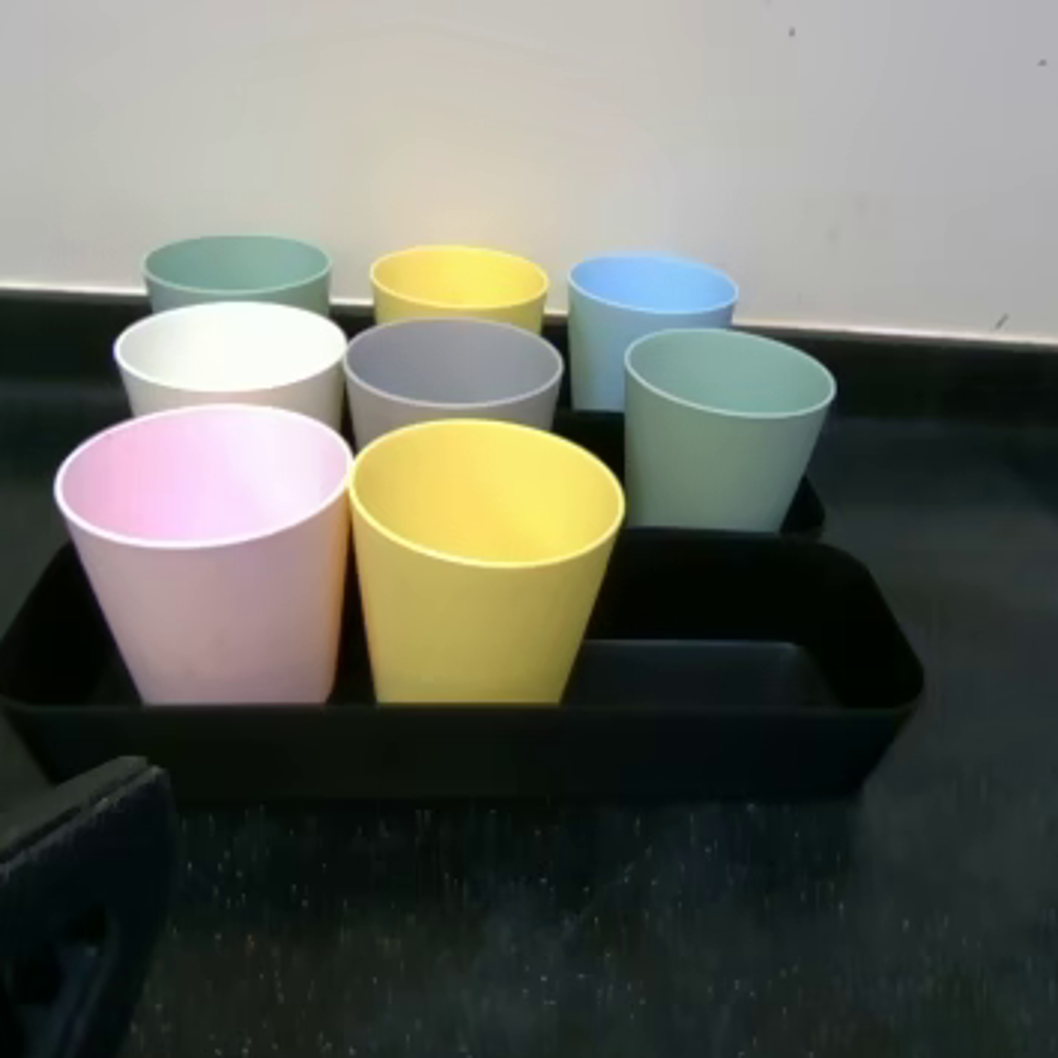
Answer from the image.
Which of the yellow cup @ (482, 497) or the pink cup @ (198, 491) could be slid right, as the camera sees it, without getting any closer to the other? The yellow cup.
If a finger tracing straight across the picture must touch the pink cup @ (198, 491) before the yellow cup @ (482, 497), does it start from the left or right? Left.
